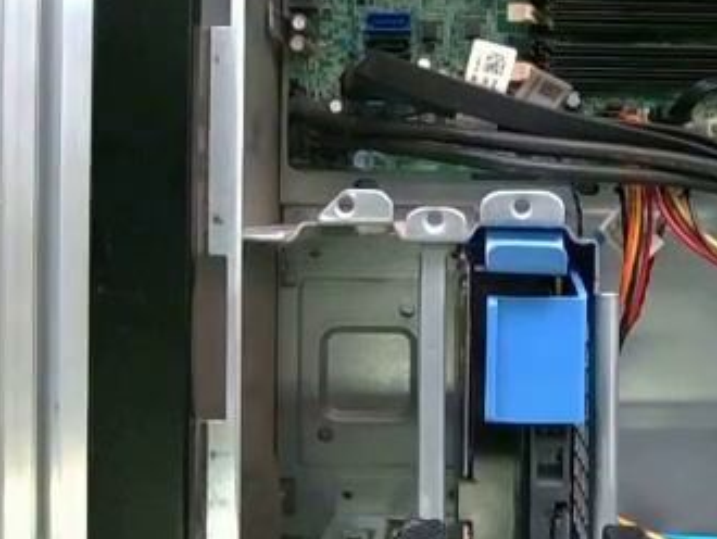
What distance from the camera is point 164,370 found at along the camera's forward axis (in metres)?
0.167

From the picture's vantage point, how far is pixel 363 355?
33.5cm

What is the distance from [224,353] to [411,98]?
0.365 feet

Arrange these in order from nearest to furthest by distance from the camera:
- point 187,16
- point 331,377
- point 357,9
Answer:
point 187,16
point 357,9
point 331,377

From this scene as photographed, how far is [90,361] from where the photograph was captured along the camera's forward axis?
6.64 inches

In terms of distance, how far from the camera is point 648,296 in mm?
325

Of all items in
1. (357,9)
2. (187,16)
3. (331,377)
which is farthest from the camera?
(331,377)

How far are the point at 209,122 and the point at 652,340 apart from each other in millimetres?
219

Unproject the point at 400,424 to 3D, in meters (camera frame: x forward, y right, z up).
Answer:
(0.335, 0.017, -0.059)

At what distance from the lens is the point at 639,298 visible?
0.258 metres

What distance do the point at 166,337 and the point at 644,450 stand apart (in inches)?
8.86

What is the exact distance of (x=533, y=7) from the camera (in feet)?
0.952

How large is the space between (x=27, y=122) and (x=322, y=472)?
17.7cm

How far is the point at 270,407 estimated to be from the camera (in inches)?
12.76

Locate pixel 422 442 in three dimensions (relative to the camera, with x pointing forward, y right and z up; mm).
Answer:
(183, 14, -36)

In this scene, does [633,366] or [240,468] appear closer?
[240,468]

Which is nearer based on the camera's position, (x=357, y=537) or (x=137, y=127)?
(x=137, y=127)

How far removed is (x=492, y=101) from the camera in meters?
0.244

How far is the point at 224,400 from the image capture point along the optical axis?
0.174 m

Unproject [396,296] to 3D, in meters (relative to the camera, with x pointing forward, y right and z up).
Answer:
(0.332, 0.015, -0.010)

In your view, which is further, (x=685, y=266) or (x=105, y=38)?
(x=685, y=266)

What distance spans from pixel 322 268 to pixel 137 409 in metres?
0.171

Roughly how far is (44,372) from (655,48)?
264 millimetres
